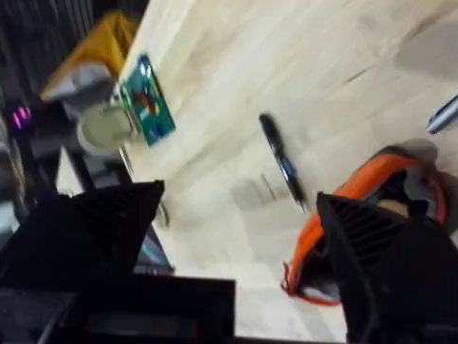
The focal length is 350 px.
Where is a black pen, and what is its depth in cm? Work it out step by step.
Pixel: (272, 135)
Edge pixels: (263, 114), (305, 211)
Apparent size = sqrt((305 - 263)^2 + (211 - 114)^2) = 106 px
True size: about 14.9 cm
Depth = focal length * true size / apparent size = 350 * 14.9 / 106 = 49.2 cm
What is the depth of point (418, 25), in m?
0.29
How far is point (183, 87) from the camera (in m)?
0.60
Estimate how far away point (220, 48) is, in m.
0.49
